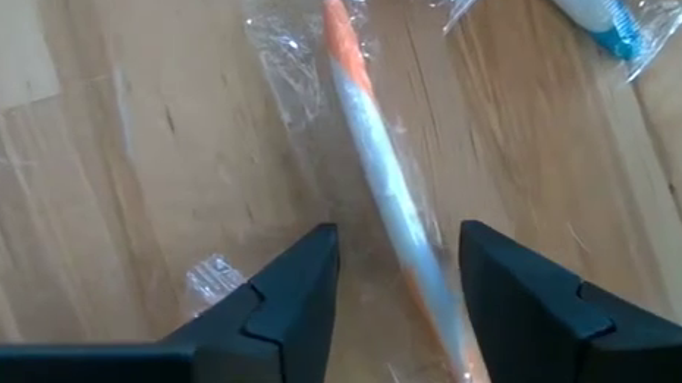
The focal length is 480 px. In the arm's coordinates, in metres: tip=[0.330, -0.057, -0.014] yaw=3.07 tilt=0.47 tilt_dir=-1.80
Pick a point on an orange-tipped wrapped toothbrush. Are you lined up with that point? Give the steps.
Orange-tipped wrapped toothbrush: at (373, 135)
Going straight down, the gripper lands at: (407, 238)
Error right in the image ≈ -0.009 m
Error up in the image ≈ 0.023 m
Image right, in the arm's axes = (cos(yaw), sin(yaw)) = (cos(3.07), sin(3.07)) = (-0.997, 0.072)
Image up, in the arm's axes = (-sin(yaw), cos(yaw)) = (-0.072, -0.997)
Move = error right × image right + error up × image up = -0.009 × (-0.997, 0.072) + 0.023 × (-0.072, -0.997) = (0.007, -0.024) m
Goal = tip + move = (0.330, -0.057) + (0.007, -0.024) = (0.337, -0.081) m
Length of the move = √(0.007² + (-0.024)²) = 0.025 m
Lined up (within 0.02 m)? 0.025 ≥ 0.02, so no
